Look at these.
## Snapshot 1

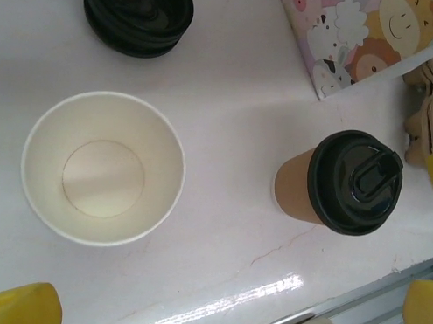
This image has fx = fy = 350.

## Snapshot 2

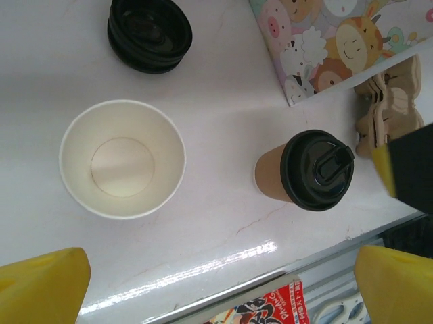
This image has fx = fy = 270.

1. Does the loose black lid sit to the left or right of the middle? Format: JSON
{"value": "left"}
